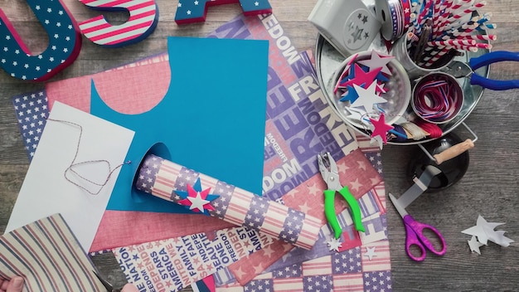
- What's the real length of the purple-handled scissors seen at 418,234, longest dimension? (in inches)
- 5.5 in
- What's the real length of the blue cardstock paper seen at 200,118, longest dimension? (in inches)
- 16.1 in
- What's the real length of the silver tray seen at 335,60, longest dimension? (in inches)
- 11.3 in
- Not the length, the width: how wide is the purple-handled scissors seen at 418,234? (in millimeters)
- 55 mm
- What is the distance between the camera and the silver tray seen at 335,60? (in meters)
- 1.111 m
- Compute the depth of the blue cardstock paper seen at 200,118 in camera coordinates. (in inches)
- 45.4 in
